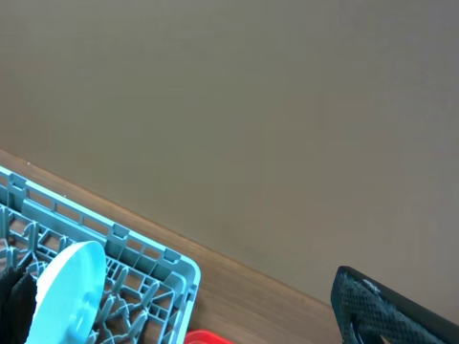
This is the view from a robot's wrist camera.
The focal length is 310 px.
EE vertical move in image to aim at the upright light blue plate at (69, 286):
Down
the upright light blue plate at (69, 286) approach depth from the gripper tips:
225mm
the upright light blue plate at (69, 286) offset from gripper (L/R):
149mm left
